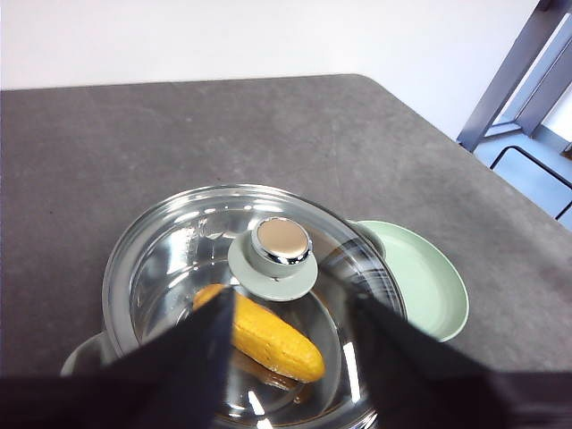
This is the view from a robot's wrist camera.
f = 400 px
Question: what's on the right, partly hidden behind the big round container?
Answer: a pale green plate or shallow bowl

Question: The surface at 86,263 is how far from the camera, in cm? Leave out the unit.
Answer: 45.5

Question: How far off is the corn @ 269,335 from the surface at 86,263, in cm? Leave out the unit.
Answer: 25.6

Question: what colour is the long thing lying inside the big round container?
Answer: yellow

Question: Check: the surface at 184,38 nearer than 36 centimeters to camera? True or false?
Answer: False

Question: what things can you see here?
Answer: a shiny metal pot with a long corn-like piece and a round knobbed thing in it, plus a shallow dish, all on a dark table.

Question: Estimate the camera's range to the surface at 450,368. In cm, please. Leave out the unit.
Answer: 7.9

